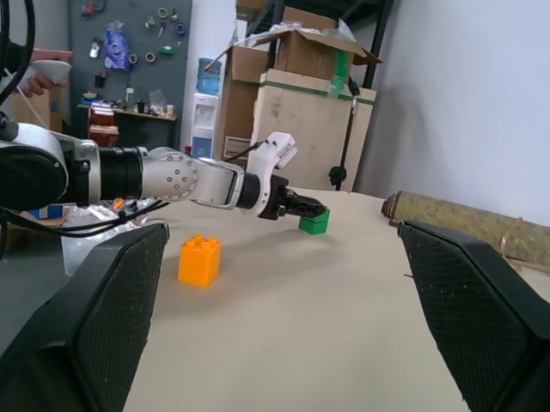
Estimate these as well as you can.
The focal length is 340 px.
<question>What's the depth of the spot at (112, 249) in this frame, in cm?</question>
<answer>roughly 7.6 cm</answer>
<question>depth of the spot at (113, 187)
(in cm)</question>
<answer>roughly 33.9 cm</answer>
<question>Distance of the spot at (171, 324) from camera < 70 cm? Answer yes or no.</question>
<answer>yes</answer>
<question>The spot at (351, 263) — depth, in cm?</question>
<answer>roughly 44.6 cm</answer>
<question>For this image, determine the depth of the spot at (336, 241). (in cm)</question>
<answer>roughly 50.8 cm</answer>
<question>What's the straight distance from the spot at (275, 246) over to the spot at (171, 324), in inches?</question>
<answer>roughly 7.9 in</answer>
